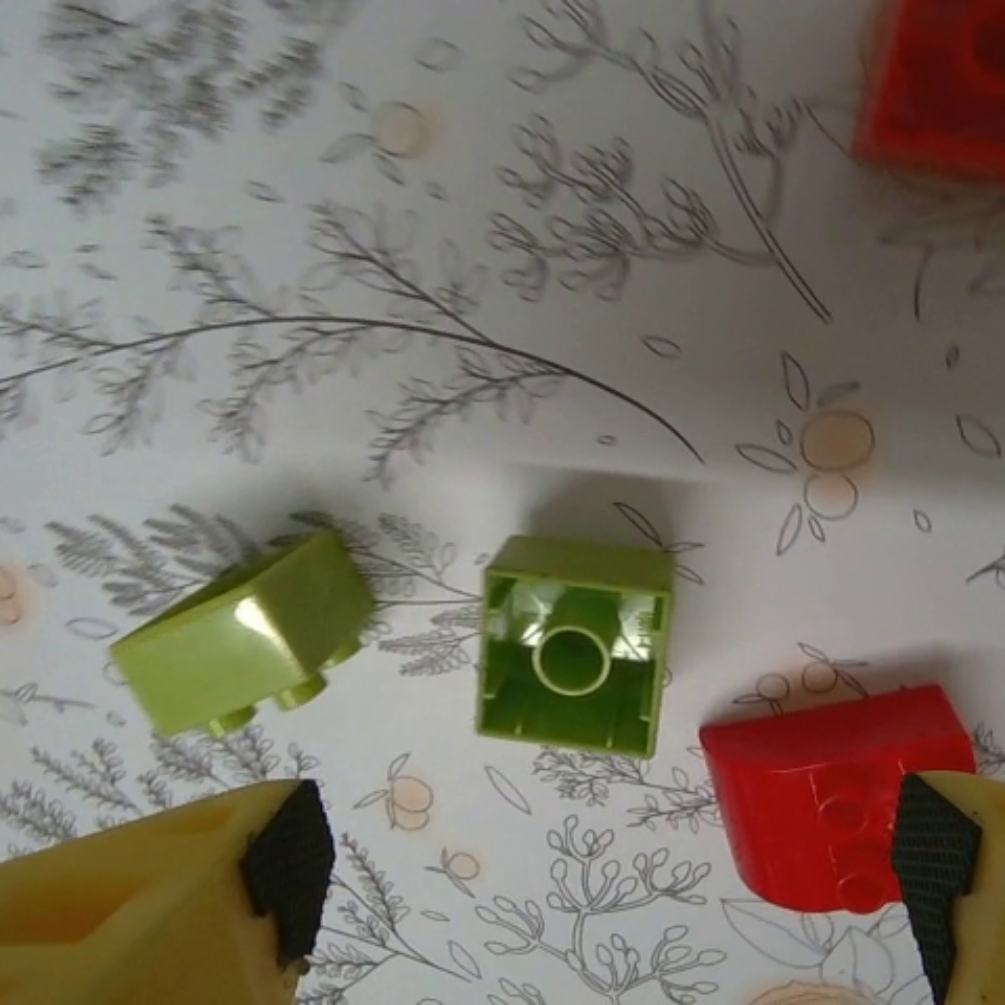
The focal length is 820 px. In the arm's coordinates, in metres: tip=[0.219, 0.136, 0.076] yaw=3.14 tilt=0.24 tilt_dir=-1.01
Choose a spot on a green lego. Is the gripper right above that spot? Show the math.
Green lego: pixel (254, 637)
Where the gripper would land: (644, 651)
Error right in the picture ≈ -0.063 m
Error up in the picture ≈ 0.004 m
Picture right, in the arm's axes = (cos(yaw), sin(yaw)) = (cos(3.14), sin(3.14)) = (-1.000, 0.002)
Picture up, in the arm's axes = (-sin(yaw), cos(yaw)) = (-0.002, -1.000)
Move = error right · picture right + error up · picture up = -0.063 · (-1.000, 0.002) + 0.004 · (-0.002, -1.000) = (0.063, -0.004) m
New position = tip + move = (0.219, 0.136) + (0.063, -0.004) = (0.282, 0.132) m
Length of the move = √(0.063² + (-0.004)²) = 0.063 m
Lined up (within 0.02 m)? 0.063 ≥ 0.02, so no
